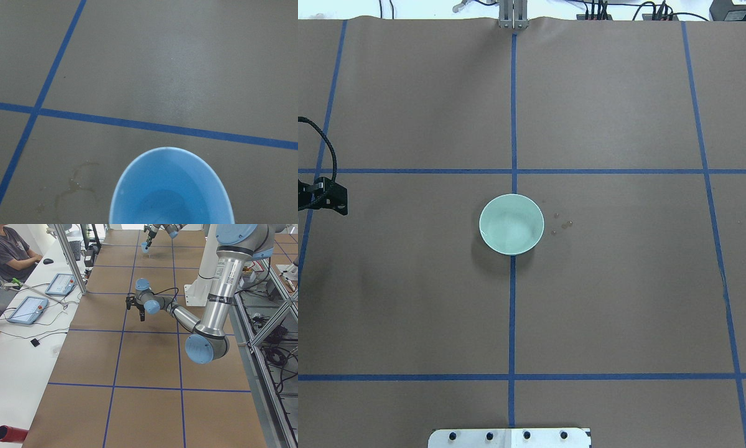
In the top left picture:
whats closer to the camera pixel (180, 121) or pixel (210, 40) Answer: Pixel (180, 121)
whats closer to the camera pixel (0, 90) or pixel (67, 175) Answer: Pixel (67, 175)
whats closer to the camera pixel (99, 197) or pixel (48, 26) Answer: Pixel (99, 197)
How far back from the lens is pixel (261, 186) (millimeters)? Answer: Approximately 242 mm
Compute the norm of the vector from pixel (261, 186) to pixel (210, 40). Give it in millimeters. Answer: Approximately 215 mm
